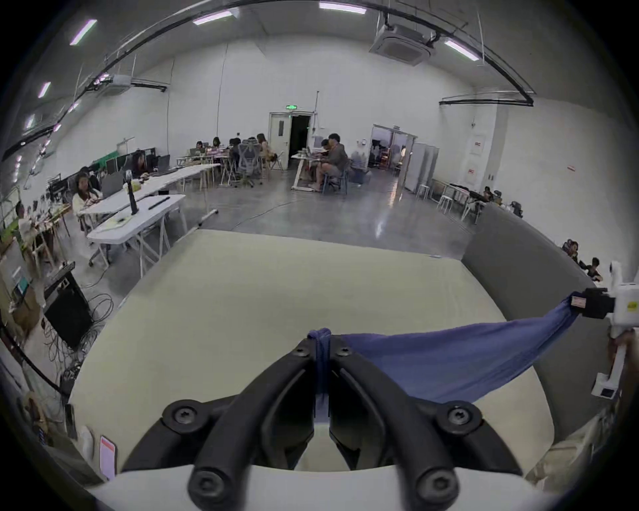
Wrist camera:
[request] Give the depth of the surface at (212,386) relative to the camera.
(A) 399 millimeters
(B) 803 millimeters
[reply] A
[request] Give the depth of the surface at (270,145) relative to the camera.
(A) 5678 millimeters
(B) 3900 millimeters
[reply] A
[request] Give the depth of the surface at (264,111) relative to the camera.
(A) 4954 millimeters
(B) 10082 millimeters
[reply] A
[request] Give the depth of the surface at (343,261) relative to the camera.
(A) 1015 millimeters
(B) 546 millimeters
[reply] A
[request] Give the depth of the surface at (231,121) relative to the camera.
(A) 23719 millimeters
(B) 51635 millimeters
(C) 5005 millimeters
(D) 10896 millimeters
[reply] C
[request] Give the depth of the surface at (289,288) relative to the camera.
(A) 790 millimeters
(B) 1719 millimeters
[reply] A
